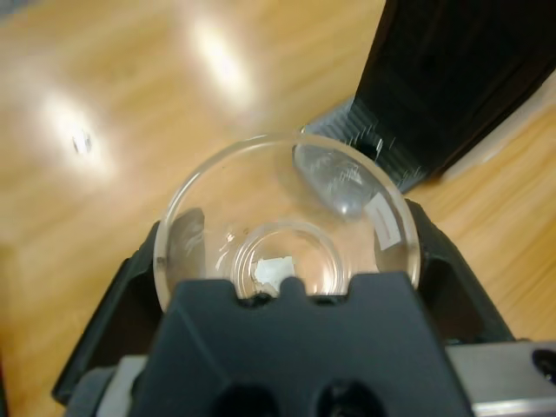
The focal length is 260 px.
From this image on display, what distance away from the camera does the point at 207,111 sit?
0.752 ft

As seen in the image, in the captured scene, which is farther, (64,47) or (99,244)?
(64,47)

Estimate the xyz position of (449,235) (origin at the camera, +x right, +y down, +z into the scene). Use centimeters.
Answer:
(12.7, 0.8, 19.7)

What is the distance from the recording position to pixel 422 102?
0.156m

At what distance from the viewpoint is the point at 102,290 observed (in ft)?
0.605

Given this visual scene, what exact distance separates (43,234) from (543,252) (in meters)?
0.386

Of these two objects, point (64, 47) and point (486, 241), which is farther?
point (64, 47)

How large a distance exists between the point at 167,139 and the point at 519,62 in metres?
0.230

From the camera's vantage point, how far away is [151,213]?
20.2 centimetres

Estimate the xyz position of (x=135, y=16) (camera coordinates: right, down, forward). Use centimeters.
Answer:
(-15.5, -21.8, 26.3)

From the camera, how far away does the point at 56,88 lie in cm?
23.6

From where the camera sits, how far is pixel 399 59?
0.152 meters

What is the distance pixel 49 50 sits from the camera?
0.250 m

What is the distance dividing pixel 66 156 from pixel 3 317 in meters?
0.131

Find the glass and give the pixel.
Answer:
(287, 239)

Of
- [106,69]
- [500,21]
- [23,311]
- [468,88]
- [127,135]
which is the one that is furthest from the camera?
[106,69]

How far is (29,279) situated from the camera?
0.611 ft

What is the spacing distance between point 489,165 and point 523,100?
0.376 feet
